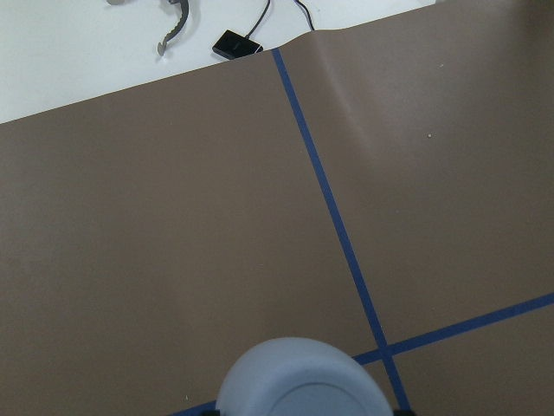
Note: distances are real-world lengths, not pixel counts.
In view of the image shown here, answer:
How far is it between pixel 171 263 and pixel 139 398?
5.49 inches

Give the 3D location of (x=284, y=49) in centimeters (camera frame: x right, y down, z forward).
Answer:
(1.0, -21.6, 54.3)

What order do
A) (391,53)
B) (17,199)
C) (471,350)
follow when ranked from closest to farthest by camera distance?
(471,350) → (17,199) → (391,53)

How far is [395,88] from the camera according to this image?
511 mm

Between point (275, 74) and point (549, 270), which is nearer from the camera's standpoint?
point (549, 270)

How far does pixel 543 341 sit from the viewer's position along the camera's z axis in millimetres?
401

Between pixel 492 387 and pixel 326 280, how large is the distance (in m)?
0.190

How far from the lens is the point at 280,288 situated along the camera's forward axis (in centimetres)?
43.5

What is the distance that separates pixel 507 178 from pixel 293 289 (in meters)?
0.278

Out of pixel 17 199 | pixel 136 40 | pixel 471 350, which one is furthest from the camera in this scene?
pixel 136 40

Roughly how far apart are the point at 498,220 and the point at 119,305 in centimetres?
42.8

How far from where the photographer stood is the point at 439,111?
1.629 ft

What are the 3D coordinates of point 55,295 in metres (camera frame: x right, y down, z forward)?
(-0.247, 0.095, 0.448)

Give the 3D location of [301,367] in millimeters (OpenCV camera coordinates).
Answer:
(10, 62, 158)

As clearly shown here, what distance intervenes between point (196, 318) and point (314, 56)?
364 millimetres

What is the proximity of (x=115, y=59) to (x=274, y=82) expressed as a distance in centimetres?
32.6

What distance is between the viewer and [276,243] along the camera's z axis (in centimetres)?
45.3

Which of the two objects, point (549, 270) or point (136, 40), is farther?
point (136, 40)

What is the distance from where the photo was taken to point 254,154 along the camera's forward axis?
0.492 m

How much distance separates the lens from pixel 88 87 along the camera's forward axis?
2.181 feet

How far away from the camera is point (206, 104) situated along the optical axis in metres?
0.521

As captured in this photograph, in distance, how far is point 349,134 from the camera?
49.3cm
